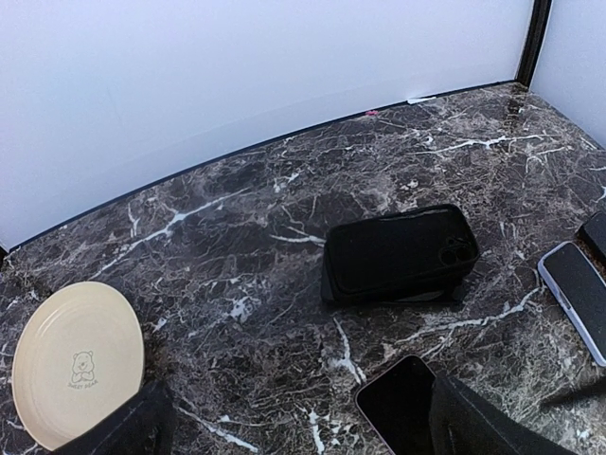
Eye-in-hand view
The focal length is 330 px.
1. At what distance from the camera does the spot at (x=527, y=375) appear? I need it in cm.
23.5 cm
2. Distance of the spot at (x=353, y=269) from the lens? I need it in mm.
306 mm
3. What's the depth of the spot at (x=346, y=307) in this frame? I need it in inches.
12.2 in
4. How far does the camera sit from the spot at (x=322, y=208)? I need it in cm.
39.2 cm
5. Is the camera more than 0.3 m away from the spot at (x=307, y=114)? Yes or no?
yes
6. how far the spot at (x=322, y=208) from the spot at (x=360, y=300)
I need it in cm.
13.5 cm
